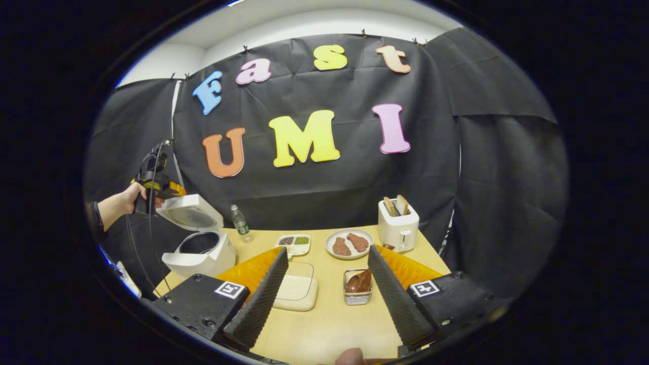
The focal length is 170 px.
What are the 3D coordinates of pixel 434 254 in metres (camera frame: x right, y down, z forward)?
(0.384, 0.275, 0.427)

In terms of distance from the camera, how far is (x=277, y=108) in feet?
2.470

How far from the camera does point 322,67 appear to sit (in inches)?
27.25

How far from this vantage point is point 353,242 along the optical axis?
1.975 feet

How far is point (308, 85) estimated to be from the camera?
2.371ft

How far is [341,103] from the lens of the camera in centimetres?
74.1

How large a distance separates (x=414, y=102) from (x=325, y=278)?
3.319ft

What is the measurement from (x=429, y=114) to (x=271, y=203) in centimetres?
104.6

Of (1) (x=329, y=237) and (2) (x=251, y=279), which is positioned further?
(1) (x=329, y=237)

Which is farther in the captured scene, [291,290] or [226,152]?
[226,152]

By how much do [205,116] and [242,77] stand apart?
0.351 m

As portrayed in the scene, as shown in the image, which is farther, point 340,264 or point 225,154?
point 225,154

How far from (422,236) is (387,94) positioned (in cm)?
81.4

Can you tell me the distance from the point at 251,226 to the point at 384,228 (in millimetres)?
739

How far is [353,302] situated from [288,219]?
629 millimetres

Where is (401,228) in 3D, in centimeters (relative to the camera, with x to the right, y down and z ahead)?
(24.6, 15.5, 46.6)

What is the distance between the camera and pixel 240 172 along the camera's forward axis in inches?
32.08

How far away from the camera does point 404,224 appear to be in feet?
1.516

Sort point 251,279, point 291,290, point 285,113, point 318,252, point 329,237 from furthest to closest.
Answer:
1. point 285,113
2. point 329,237
3. point 318,252
4. point 291,290
5. point 251,279

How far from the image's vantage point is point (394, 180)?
78.8cm

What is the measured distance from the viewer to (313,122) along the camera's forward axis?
772 millimetres

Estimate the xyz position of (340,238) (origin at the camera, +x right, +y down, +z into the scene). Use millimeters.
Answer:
(68, 249, 652)

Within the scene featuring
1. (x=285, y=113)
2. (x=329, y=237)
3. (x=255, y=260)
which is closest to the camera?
(x=255, y=260)
